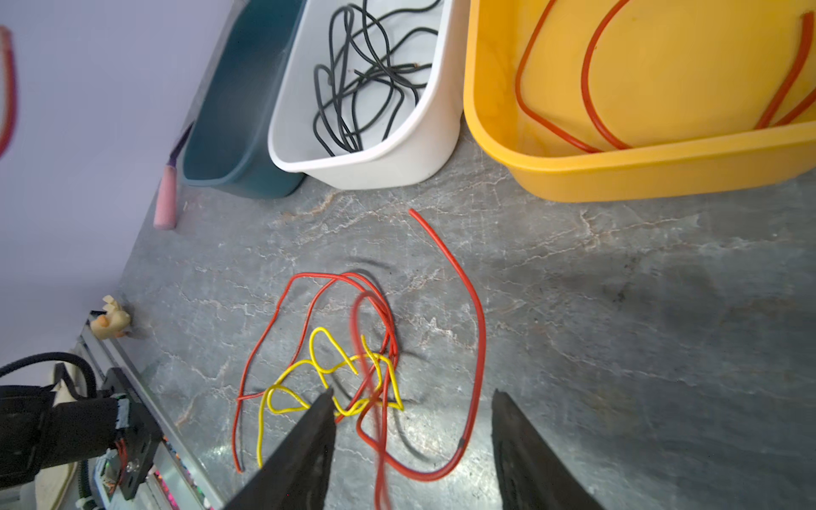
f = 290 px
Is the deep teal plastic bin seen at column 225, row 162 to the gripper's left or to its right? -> Left.
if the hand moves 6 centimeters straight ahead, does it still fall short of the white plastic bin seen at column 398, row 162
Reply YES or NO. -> YES.
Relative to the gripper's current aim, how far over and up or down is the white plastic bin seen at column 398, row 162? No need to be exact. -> Left by 1 centimeter, up by 5 centimeters.
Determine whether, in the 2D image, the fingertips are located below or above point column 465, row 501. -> In the 2D image, the fingertips are above point column 465, row 501.
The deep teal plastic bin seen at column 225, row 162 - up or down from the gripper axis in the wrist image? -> Up.
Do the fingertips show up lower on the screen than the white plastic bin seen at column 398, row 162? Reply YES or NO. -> YES.
